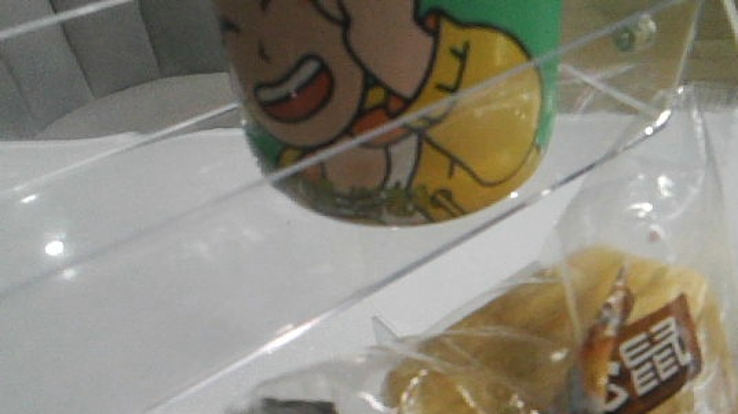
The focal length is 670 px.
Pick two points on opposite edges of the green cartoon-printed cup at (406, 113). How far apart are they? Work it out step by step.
Physical size ≈ 5.7 cm
Endpoints: (243, 113), (552, 113)
Apparent size = 552 - 243 = 309 px
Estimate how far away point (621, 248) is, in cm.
14.2
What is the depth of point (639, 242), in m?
0.15
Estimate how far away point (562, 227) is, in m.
0.15
